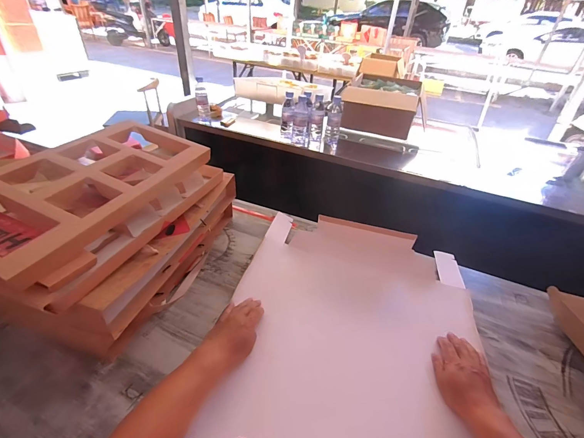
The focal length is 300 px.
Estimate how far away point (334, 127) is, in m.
1.165
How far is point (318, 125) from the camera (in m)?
1.183
